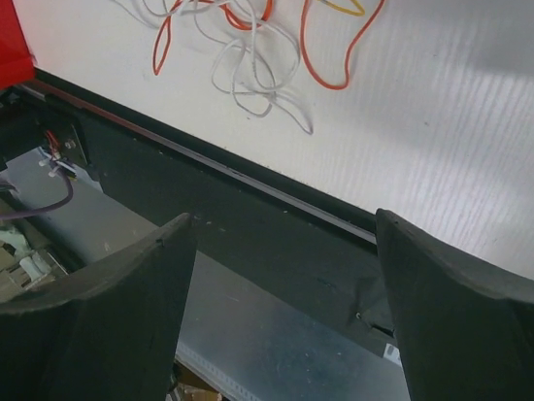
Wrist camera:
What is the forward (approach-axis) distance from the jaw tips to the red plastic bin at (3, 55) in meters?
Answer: around 0.274 metres
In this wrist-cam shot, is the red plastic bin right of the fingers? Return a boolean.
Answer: false
